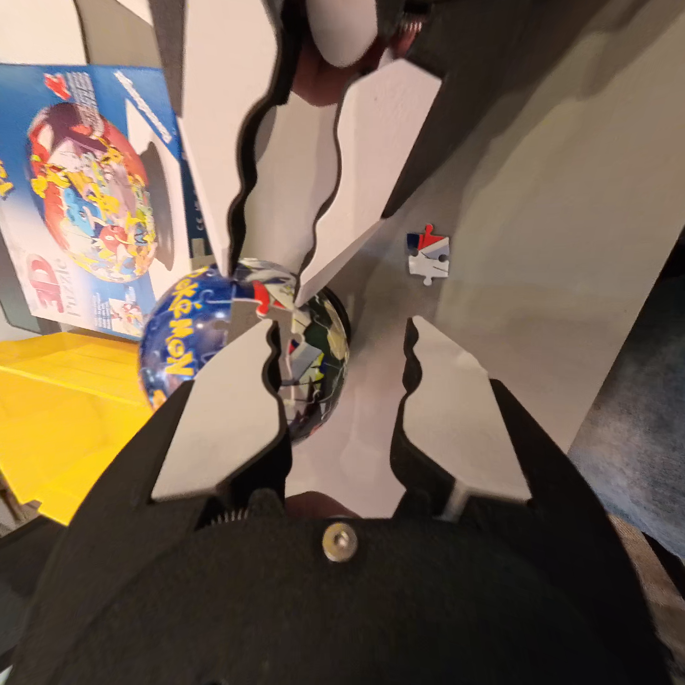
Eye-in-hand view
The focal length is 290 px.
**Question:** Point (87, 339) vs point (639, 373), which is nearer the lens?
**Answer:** Point (639, 373).

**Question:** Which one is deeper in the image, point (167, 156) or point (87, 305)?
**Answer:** Point (87, 305).

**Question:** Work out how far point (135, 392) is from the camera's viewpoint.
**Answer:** 0.220 m.

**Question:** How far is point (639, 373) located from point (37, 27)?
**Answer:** 0.554 m.

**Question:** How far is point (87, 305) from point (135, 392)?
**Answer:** 0.106 m.

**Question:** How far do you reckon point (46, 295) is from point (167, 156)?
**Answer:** 0.193 m.

